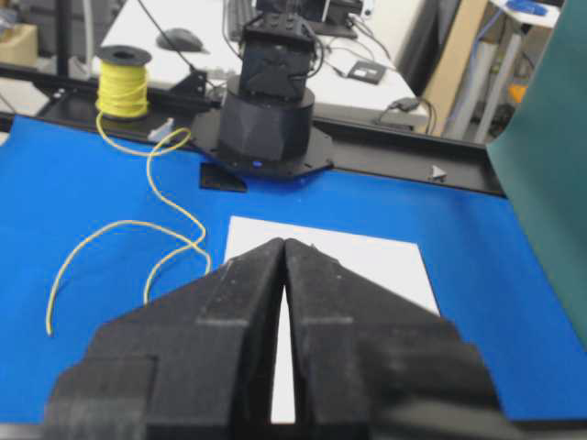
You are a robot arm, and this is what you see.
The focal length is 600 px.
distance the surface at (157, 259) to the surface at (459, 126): 1.613 m.
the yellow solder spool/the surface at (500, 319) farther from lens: The yellow solder spool.
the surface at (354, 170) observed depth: 0.731 m.
